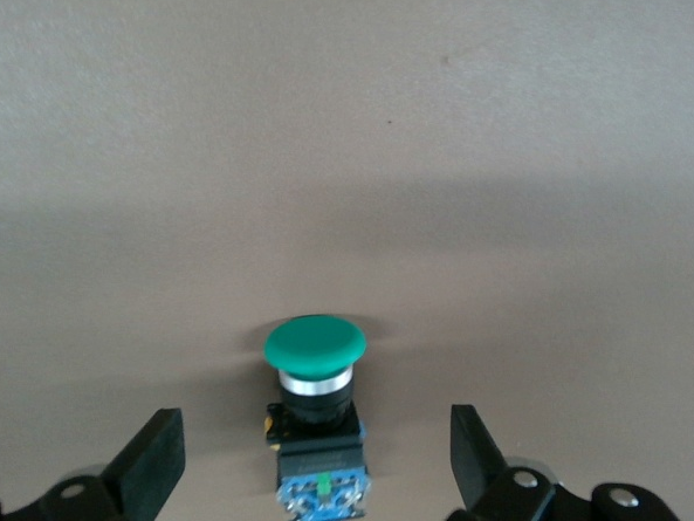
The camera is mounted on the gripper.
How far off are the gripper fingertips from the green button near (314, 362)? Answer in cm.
around 2.0 cm

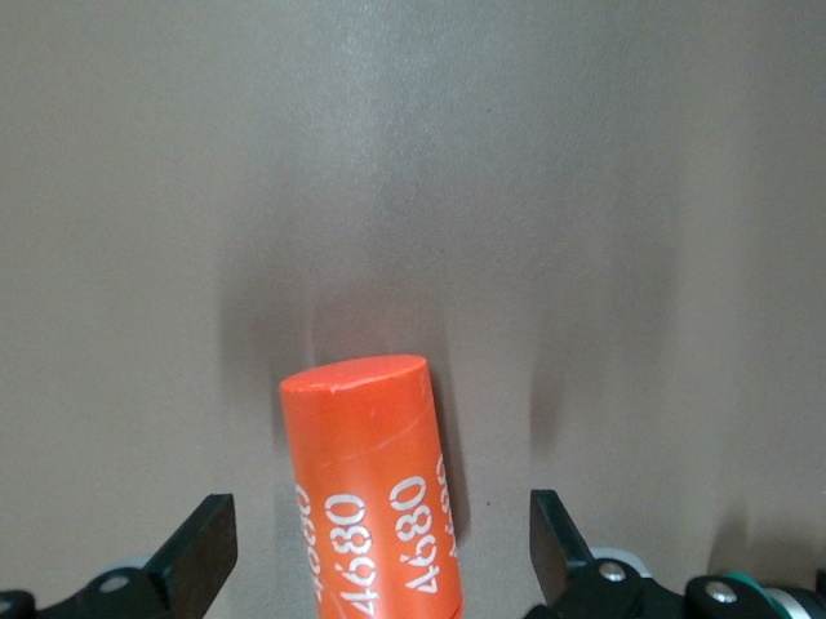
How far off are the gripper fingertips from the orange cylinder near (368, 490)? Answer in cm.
around 2.8 cm

